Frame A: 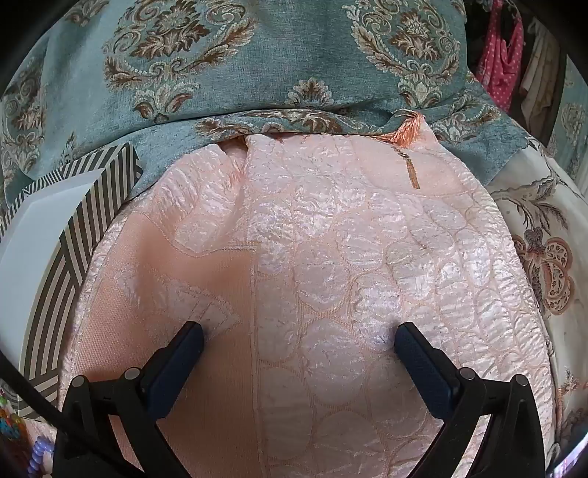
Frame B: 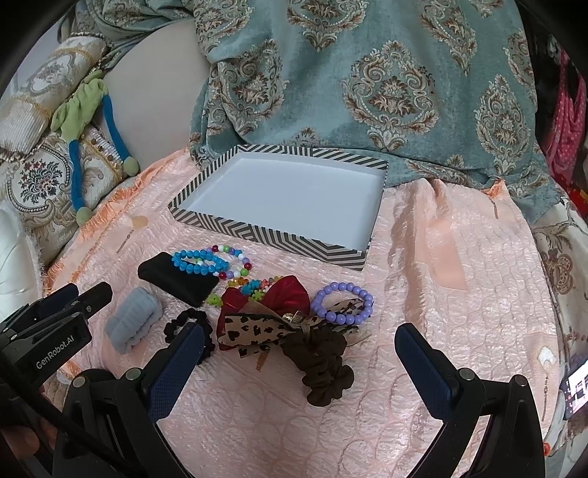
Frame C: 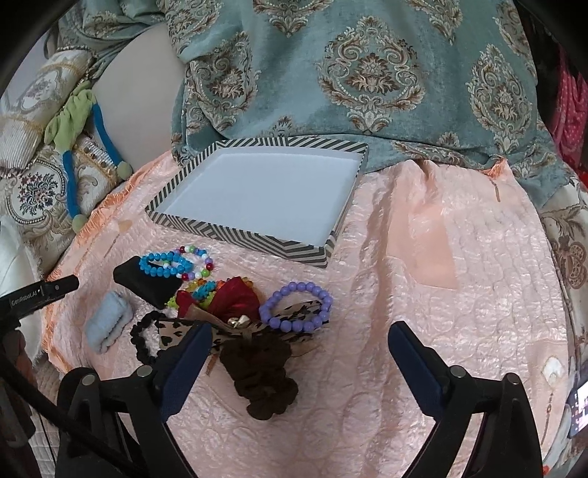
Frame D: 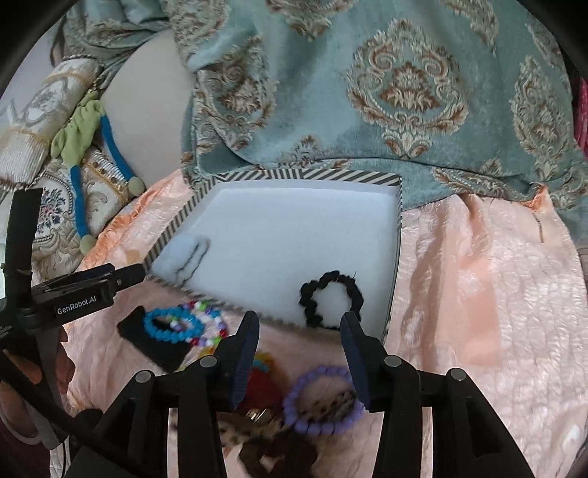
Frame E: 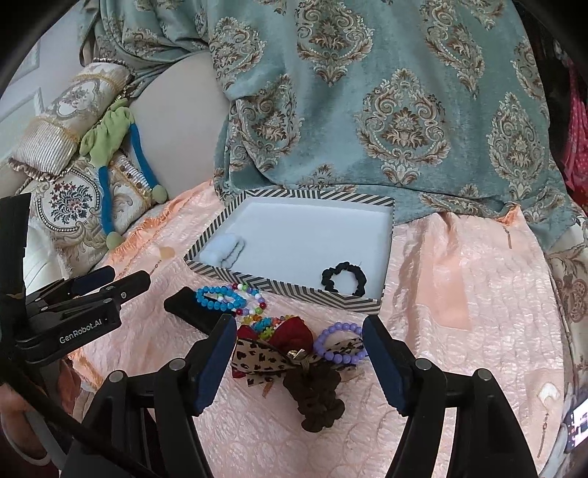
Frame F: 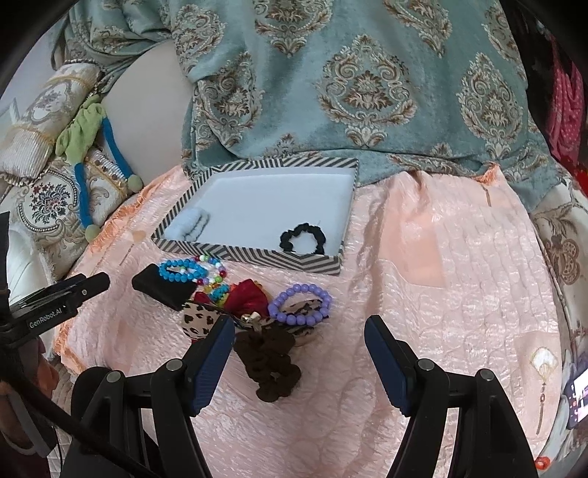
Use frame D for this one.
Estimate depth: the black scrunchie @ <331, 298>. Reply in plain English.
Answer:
Estimated at 22.0 centimetres.
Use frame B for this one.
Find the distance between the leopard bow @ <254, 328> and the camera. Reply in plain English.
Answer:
17.1 centimetres from the camera.
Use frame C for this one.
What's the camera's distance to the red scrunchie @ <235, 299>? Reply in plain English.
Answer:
Roughly 19.7 centimetres from the viewpoint.
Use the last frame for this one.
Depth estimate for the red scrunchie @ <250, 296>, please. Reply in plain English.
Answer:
That's 23.0 centimetres.
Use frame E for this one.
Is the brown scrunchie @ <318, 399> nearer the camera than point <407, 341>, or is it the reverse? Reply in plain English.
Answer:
The brown scrunchie @ <318, 399> sits closer.
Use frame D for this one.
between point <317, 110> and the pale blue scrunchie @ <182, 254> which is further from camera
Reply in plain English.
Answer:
Point <317, 110> sits farther back.
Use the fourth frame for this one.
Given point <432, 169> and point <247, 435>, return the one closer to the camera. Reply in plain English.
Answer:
Point <247, 435>, by the look of it.
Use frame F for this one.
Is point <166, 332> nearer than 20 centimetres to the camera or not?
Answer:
No.
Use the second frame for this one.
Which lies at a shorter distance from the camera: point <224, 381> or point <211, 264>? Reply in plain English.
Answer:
Point <224, 381>, by the look of it.
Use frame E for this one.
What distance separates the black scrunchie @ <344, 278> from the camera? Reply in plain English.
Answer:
It's 31.5 centimetres away.
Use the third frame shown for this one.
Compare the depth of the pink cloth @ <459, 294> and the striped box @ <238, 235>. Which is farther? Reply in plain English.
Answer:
Looks like the striped box.
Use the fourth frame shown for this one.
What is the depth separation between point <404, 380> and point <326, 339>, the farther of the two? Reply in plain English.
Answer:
13.4 centimetres more distance.
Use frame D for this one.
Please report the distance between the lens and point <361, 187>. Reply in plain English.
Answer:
Roughly 30.4 centimetres from the viewpoint.
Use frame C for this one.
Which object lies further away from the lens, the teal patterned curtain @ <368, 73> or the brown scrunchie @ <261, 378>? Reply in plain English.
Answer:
I think the teal patterned curtain.
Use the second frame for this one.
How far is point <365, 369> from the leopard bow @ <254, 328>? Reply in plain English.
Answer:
~10.8 centimetres
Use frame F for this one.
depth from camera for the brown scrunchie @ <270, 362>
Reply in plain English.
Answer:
Close to 17.7 centimetres.
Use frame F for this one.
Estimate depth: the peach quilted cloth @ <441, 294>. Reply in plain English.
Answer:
Approximately 21.5 centimetres.
